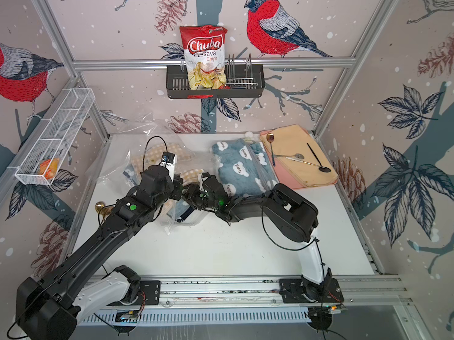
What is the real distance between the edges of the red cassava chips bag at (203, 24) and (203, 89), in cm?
23.3
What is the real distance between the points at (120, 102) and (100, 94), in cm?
9.4
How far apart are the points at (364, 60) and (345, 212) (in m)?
0.639
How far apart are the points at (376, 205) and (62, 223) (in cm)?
125.3
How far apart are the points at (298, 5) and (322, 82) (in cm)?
39.8
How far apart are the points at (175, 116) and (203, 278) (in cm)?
78.3
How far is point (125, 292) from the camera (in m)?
0.627
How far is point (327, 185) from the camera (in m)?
1.008
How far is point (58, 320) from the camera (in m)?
0.381
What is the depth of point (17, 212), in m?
0.689
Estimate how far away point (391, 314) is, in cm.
72.0
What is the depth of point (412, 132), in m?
0.718
